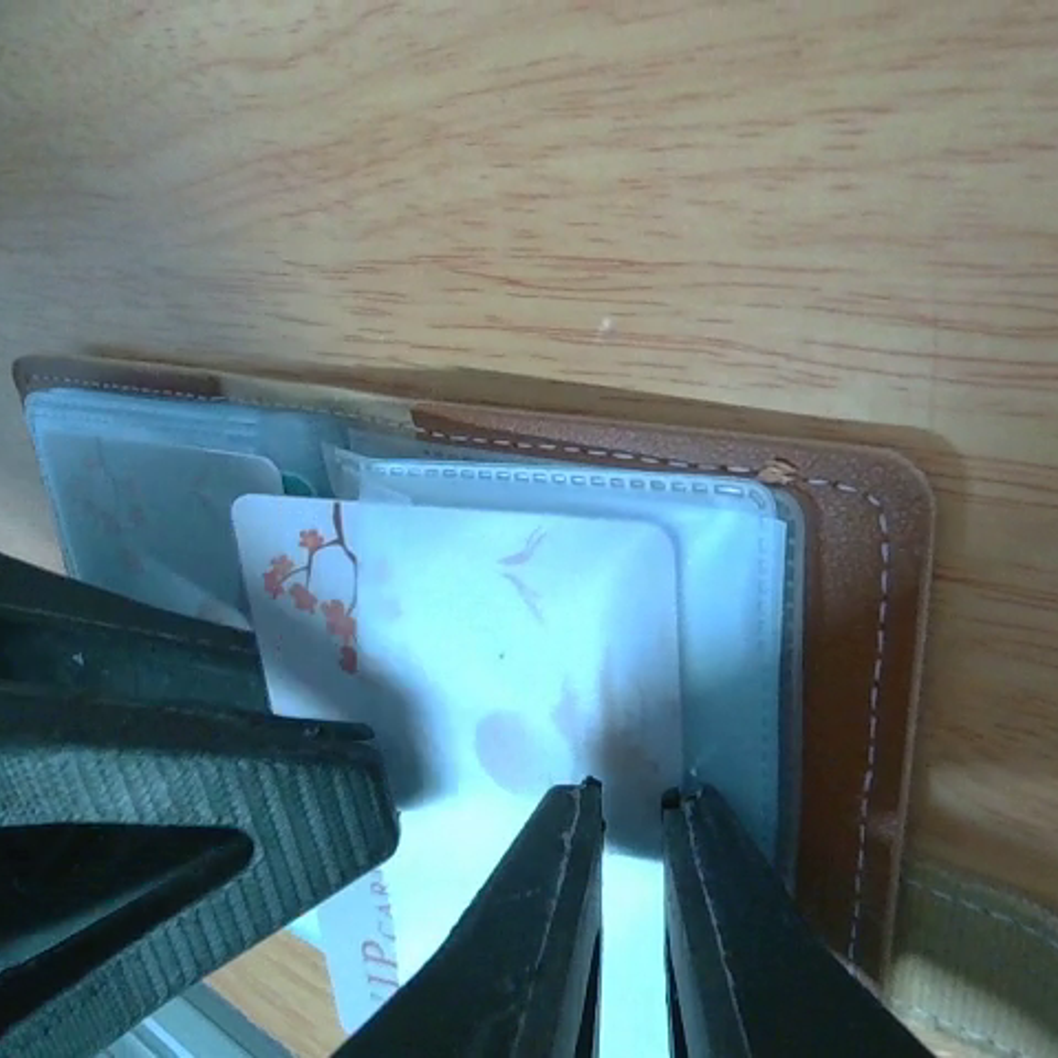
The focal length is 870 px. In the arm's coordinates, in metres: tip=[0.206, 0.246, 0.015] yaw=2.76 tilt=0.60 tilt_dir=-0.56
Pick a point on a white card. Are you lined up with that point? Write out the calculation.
White card: at (505, 640)
Where the gripper would land if it went straight down: (640, 823)
Gap right in the image ≈ -0.017 m
Gap up in the image ≈ 0.019 m
Image right, in the arm's axes = (cos(yaw), sin(yaw)) = (cos(2.76), sin(2.76)) = (-0.928, 0.372)
Image up, in the arm's axes = (-sin(yaw), cos(yaw)) = (-0.372, -0.928)
Move = gap right · image right + gap up · image up = -0.017 · (-0.928, 0.372) + 0.019 · (-0.372, -0.928) = (0.009, -0.024) m
Goal = tip + move = (0.206, 0.246) + (0.009, -0.024) = (0.215, 0.222) m
Length of the move = √(0.009² + (-0.024)²) = 0.026 m
Lined up (within 0.02 m)? 0.026 ≥ 0.02, so no
